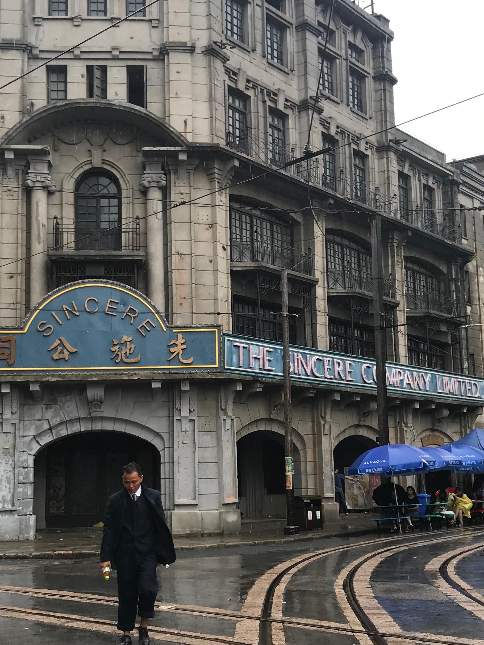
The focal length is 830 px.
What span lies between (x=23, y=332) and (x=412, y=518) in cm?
1397

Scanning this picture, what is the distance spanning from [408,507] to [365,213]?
12955 millimetres

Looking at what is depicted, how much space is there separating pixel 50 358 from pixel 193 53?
11472 mm

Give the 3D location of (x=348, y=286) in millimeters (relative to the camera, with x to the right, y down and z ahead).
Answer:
(4208, -1402, 32983)

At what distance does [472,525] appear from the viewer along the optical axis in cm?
2808

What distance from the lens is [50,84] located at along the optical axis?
2792 centimetres

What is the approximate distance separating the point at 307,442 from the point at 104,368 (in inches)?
352

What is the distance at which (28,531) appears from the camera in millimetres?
24232

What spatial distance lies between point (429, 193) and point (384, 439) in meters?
16.8

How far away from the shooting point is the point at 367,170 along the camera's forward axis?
120 ft

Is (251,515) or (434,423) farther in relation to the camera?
(434,423)

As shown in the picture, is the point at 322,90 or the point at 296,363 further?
the point at 322,90

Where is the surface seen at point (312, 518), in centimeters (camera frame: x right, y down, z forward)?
(220, 616, 2592)

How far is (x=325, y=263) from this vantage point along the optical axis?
32.2 meters

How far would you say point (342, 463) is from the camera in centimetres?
3547

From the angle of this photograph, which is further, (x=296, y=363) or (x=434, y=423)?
(x=434, y=423)

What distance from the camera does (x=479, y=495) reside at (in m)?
30.6

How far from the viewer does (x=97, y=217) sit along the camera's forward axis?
27.4 metres

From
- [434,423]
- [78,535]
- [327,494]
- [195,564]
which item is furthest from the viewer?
[434,423]

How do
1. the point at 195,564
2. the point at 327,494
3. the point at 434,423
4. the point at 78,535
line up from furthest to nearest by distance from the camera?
the point at 434,423, the point at 327,494, the point at 78,535, the point at 195,564

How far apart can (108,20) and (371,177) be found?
1377cm

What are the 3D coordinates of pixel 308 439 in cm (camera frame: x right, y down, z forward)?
(240, 426, 3009)

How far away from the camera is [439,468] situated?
25.8m
